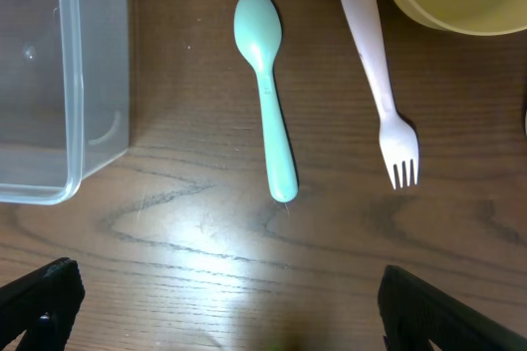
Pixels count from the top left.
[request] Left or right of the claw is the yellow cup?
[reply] right
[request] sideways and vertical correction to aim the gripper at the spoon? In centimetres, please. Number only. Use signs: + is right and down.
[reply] 2.3, -7.0
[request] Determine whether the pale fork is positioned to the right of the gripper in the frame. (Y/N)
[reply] Y
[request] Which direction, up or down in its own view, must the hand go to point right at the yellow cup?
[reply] up
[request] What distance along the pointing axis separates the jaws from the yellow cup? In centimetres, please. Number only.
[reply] 16.5
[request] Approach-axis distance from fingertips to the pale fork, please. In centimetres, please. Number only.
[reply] 15.2
